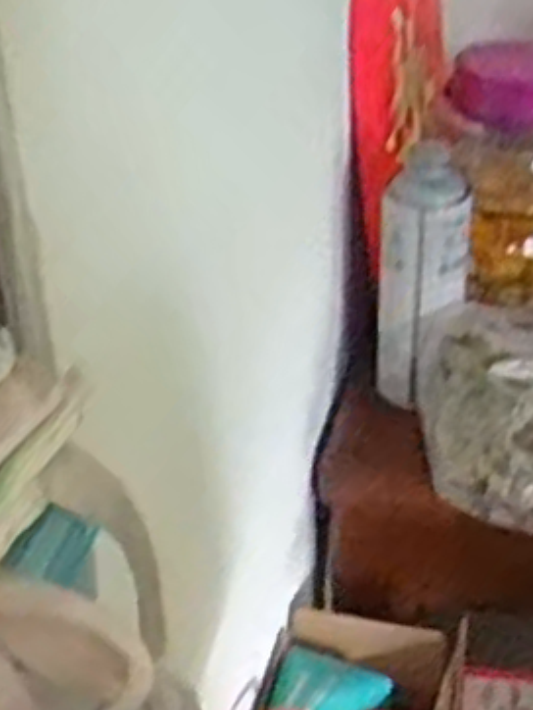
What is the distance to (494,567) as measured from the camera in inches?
45.42

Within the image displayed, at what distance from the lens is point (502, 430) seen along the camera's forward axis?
40.42 inches

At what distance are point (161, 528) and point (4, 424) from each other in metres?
0.648

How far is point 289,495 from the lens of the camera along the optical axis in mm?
1136

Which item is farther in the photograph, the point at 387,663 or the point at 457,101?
the point at 457,101

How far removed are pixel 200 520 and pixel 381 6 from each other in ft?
1.644

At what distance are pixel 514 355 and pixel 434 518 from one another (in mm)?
179

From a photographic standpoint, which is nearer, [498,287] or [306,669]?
[306,669]

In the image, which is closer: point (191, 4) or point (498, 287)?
point (191, 4)

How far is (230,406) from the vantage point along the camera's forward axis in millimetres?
1129

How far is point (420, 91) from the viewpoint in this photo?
4.135 ft

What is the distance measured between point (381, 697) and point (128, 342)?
38.2 centimetres

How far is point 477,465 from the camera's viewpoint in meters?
1.027

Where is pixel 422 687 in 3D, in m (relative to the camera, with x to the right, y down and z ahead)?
(0.136, 0.291, 1.041)

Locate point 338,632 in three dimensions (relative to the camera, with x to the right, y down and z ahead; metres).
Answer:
(0.064, 0.248, 1.072)

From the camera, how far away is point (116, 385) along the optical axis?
1098mm

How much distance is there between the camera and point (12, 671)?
409 mm

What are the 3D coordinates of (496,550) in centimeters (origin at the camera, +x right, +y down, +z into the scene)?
(22.0, 18.6, 114.5)

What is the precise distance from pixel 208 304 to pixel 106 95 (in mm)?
199

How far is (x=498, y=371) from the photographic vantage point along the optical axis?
3.506 ft

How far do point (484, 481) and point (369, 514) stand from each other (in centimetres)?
16.4
